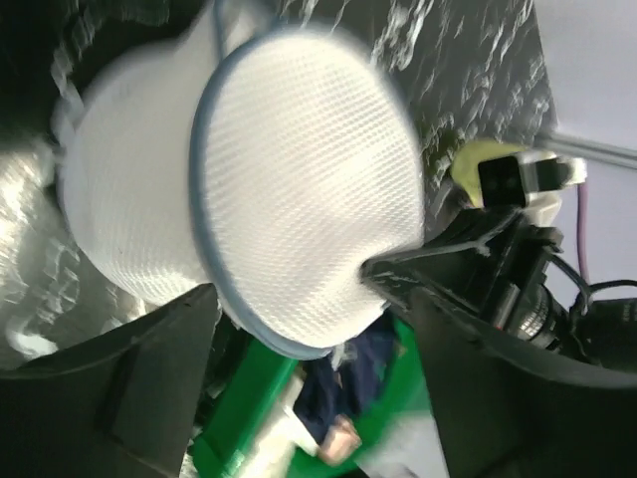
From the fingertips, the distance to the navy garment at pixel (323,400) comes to 235 millimeters.
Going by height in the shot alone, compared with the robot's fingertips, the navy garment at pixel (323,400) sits lower.
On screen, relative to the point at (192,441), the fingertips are higher.
